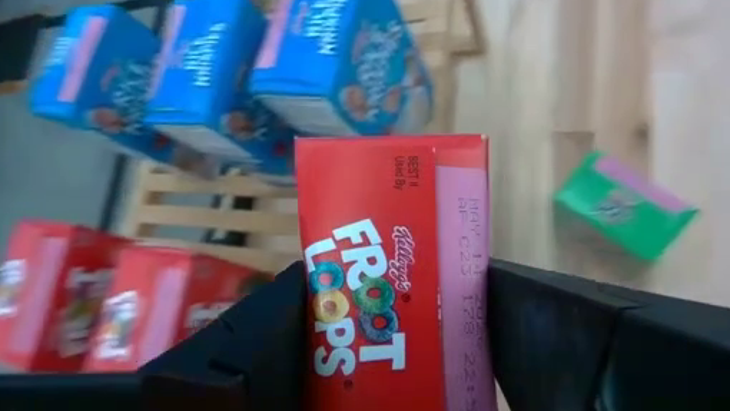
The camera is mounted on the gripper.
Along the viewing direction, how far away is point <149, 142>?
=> Around 299 mm.
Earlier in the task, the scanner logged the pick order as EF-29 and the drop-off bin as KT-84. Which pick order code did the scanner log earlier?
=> EF-29
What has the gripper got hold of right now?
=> A red Froot Loops box
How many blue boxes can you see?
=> There are three blue boxes.
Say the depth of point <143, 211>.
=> Roughly 357 mm from the viewpoint.
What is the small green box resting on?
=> The small green box is resting on a pale wooden surface.
